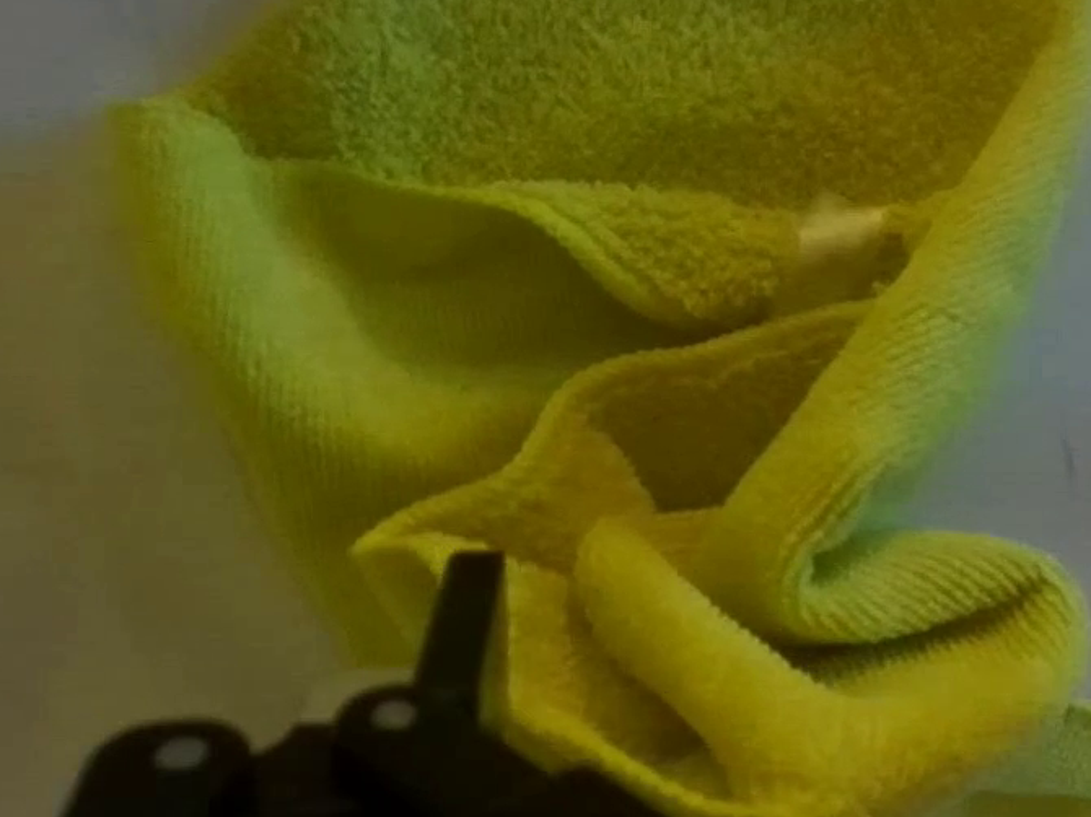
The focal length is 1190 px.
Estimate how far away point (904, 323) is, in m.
0.200
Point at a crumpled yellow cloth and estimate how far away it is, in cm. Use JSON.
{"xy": [697, 46], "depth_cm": 22.5}
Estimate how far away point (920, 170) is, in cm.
23.3
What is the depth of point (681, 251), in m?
0.217
